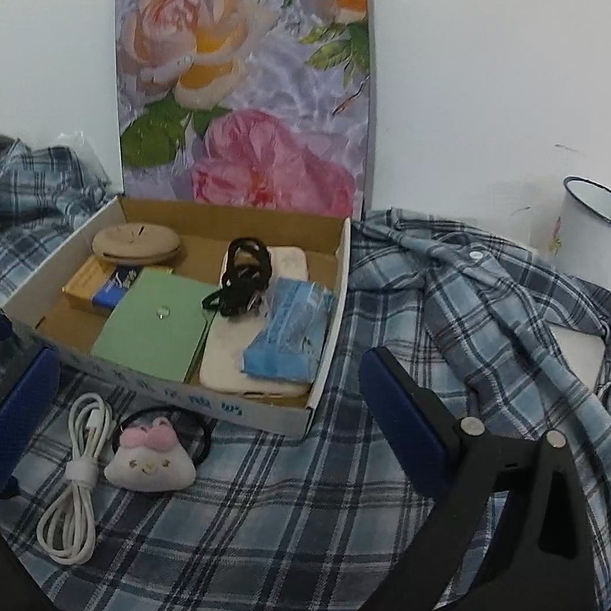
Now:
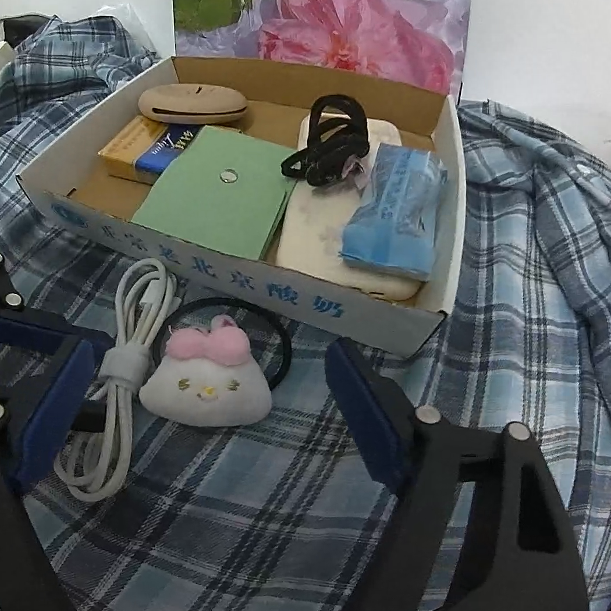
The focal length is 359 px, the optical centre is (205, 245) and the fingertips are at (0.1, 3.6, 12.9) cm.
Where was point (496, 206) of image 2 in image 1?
[390, 306]
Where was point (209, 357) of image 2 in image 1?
[148, 445]
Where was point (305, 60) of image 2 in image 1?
[231, 194]
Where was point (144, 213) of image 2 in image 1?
[99, 346]
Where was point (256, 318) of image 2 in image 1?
[186, 417]
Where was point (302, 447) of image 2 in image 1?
[222, 504]
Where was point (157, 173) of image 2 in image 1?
[110, 308]
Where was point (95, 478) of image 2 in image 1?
[72, 550]
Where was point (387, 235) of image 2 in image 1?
[273, 355]
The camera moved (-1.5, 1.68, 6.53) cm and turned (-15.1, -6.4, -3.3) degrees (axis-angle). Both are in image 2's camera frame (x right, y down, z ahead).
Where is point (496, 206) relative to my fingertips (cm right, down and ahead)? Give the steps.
In image 1: (390, 306)
Lens distortion: too large to triangulate
Estimated depth ≈ 16.8 cm
Right of the camera ≈ 18.2 cm
Down from the camera ≈ -2.5 cm
Offset = (right, down, depth) - fingertips = (18.2, -2.5, 16.8) - (0.1, 3.6, 12.9) = (18.1, -6.1, 3.9) cm
Between the fingers? no
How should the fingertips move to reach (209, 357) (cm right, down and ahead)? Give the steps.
In image 1: (148, 445)
Lens distortion: too large to triangulate
Estimated depth ≈ 12.4 cm
Right of the camera = (x - centre x) · depth / focal length = (209 - 205) · 12.4 / 359 = 0.1 cm
Down from the camera = (y - centre y) · depth / focal length = (357 - 245) · 12.4 / 359 = 3.9 cm
Offset = (right, down, depth) - fingertips = (0.1, 3.9, 12.4) - (0.1, 3.6, 12.9) = (0.0, 0.3, -0.5) cm
Between the fingers? yes
